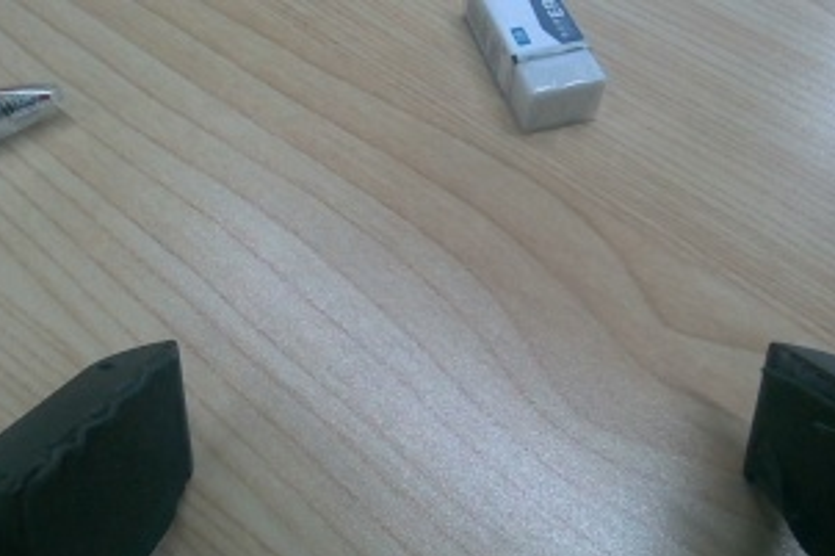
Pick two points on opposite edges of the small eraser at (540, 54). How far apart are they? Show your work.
True span ≈ 2.0 cm
Opposite edges: (495, 77), (582, 33)
Span in pixels = √((582 - 495)² + (77 - 33)²) = 97 px
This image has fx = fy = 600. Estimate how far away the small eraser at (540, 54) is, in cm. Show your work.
Distance = focal length · true span / span in pixels = 600 · 2.0 / 97 = 12.4 cm
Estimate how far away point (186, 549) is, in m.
0.093
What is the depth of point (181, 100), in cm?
13.6
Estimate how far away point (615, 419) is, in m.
0.102
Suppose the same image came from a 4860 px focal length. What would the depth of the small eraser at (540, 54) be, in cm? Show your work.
Distance = focal length · true span / span in pixels = 4860 · 2.0 / 97 = 100.2 cm
